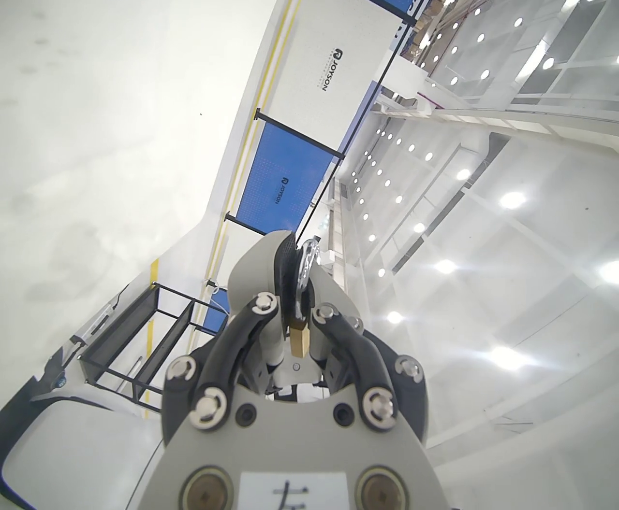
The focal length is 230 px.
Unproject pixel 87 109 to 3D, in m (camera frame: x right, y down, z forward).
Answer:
(-0.171, -0.118, 0.170)

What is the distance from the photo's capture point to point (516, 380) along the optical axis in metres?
6.140

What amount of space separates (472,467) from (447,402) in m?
1.850

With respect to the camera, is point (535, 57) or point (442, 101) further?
point (442, 101)

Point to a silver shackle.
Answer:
(307, 259)

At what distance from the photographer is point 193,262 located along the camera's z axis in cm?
314.2

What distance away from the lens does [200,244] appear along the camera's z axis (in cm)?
313.6

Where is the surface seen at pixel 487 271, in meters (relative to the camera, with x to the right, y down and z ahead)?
(6.243, 0.499, 7.468)

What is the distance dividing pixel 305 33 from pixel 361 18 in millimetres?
560

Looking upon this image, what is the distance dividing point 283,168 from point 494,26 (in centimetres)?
1162.6

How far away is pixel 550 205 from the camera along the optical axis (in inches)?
237.17

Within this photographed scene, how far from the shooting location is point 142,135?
24.9 cm

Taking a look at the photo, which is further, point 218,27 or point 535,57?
point 535,57

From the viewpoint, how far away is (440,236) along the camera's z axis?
903.3 cm

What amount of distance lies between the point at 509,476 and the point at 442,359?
11.265ft

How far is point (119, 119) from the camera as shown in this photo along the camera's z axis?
8.17 inches

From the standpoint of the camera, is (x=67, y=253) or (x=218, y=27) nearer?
(x=67, y=253)

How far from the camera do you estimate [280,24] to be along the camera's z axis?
212.5 centimetres
